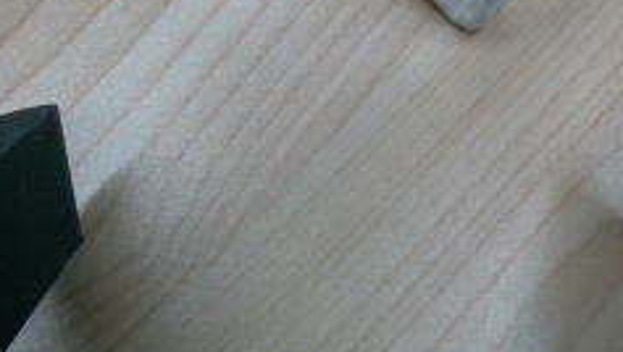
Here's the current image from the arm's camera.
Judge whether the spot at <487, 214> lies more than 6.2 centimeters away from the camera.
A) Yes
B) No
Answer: A) Yes
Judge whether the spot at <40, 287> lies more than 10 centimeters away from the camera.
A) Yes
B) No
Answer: B) No
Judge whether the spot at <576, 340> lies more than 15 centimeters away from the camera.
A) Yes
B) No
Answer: B) No
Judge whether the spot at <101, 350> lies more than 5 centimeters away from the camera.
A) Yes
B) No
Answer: A) Yes
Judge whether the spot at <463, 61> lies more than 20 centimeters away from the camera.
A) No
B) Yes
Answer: A) No
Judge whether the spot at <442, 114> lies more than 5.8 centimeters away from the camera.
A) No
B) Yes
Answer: B) Yes
